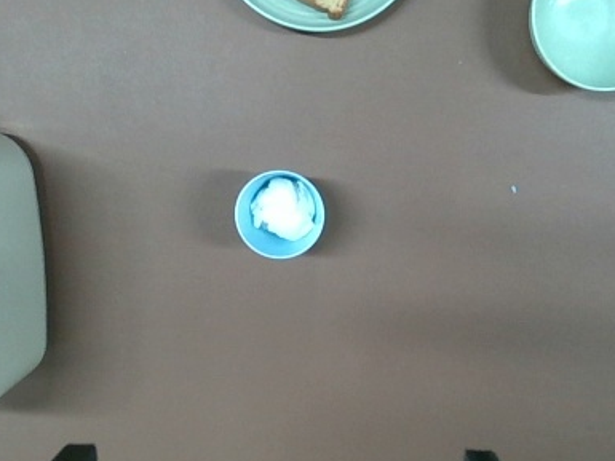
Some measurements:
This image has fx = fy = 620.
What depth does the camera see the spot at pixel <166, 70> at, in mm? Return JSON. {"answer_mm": 600}
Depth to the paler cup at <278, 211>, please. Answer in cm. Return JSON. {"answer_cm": 58.4}
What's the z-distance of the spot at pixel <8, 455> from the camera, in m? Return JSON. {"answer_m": 0.665}
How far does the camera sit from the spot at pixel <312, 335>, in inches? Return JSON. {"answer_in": 25.1}
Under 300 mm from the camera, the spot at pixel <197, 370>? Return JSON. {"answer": false}
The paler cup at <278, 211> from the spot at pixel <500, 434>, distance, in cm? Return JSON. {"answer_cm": 33.7}
